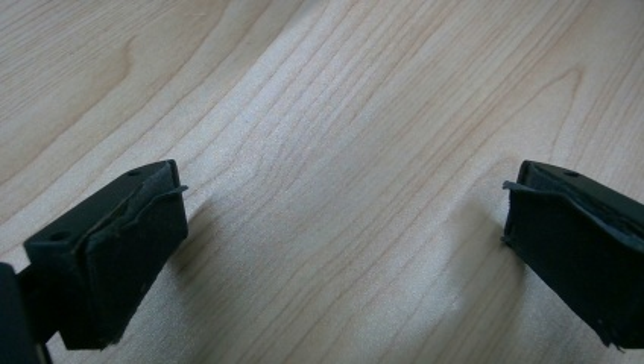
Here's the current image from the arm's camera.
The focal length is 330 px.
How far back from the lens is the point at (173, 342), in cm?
8.5
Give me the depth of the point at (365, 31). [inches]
4.9
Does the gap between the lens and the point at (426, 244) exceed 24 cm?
No.
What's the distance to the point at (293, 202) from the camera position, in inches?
3.9
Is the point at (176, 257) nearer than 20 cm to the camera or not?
Yes.
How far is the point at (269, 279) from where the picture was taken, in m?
0.091
